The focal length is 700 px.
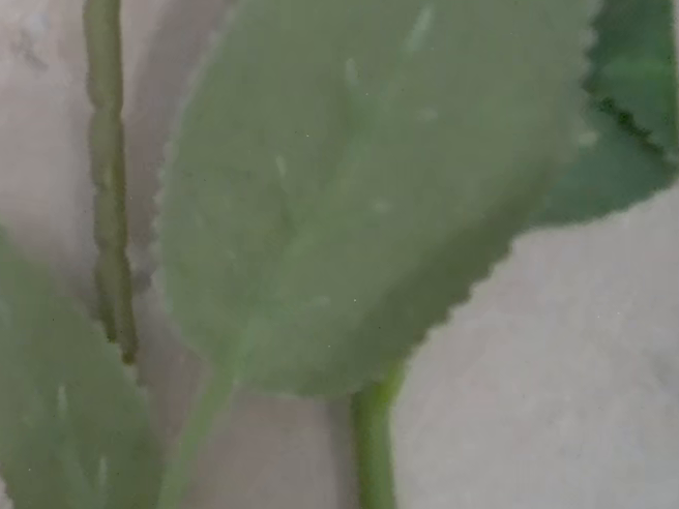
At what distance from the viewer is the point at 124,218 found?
0.326 ft

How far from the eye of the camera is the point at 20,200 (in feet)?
0.329

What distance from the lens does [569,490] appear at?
0.106 meters

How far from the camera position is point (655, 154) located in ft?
0.349

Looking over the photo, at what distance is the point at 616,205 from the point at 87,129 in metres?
0.074

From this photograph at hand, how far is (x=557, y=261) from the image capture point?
110 mm

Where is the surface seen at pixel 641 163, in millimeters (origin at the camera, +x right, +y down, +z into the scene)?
(36, -11, 106)

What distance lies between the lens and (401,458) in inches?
4.06

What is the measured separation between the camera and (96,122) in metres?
0.099

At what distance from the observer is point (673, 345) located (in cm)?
11.1

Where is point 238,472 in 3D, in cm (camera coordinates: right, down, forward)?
(-1.5, 2.9, 9.9)

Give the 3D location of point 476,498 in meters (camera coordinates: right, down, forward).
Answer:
(0.017, 0.031, 0.104)

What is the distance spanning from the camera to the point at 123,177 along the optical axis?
0.100m
